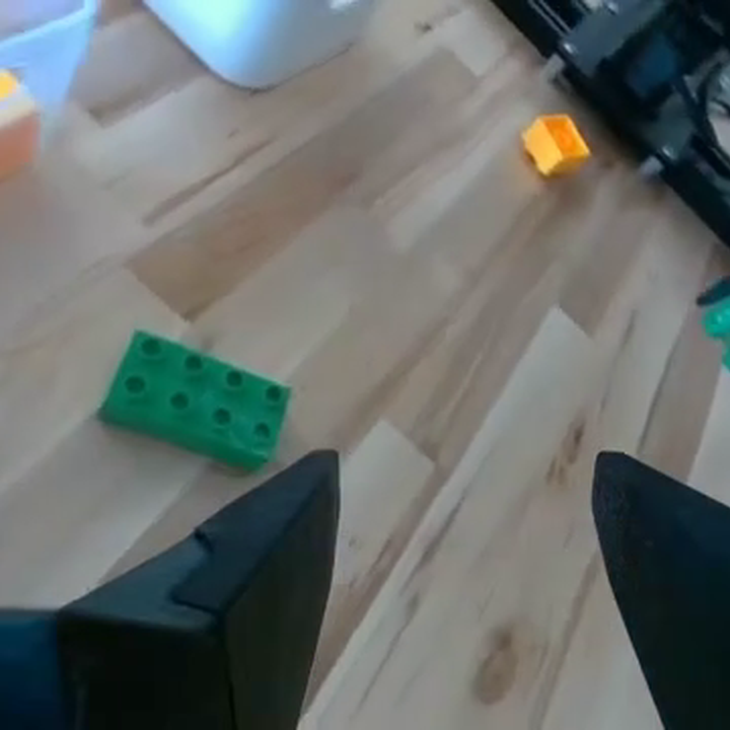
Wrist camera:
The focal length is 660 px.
Please work out how wide the green block at (185, 398) is. Give it in inches. Number only. -> 1.4
how long is the green block at (185, 398) actually, not in the image
Give it in inches. Number only. -> 2.5
